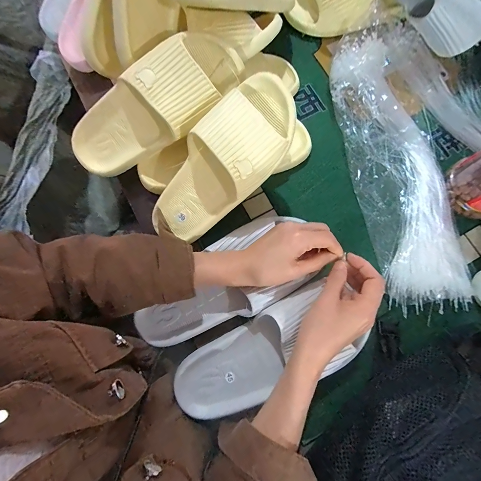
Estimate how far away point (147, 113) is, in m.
0.31
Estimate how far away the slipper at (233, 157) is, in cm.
33.4
